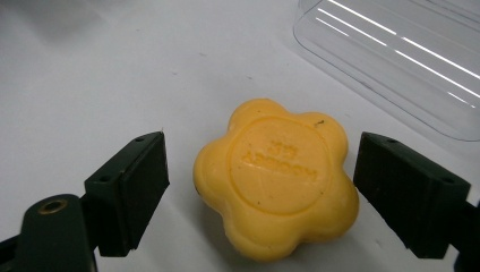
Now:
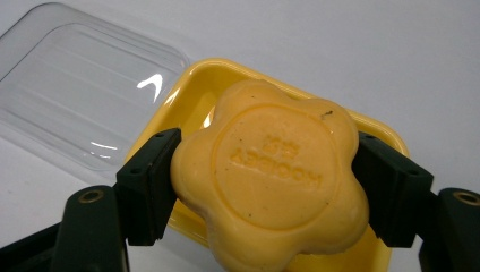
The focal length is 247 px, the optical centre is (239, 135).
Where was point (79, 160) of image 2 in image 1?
[402, 108]
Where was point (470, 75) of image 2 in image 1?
out of view
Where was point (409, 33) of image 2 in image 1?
out of view
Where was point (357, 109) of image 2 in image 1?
out of view
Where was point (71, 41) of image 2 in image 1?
out of view
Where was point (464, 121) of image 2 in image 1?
out of view
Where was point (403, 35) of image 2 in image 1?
out of view
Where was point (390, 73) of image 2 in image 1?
out of view
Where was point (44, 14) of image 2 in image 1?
out of view
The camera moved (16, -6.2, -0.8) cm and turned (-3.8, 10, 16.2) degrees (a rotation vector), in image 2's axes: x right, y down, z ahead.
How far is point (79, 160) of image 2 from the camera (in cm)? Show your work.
Same point in image 1: (402, 108)
Lens distortion: small
Corrected for the turn = (402, 108) rotated by (3.8, -10, -16.2) degrees = (334, 59)
Parallax in x = 334 - 79 = 255 px
Pixels from centre = 334 - 239 = 95 px
Depth = (focal length * move right - pixels from centre * move ahead) / parallax = (247 * 16 - 95 * (-0.8)) / 255 = (3952 - (-76)) / 255 = 4028 / 255 = 15.8 cm
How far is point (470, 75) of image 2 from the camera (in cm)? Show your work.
Same point in image 1: out of view, so can't triangulate
Estimated depth: about 18.3 cm
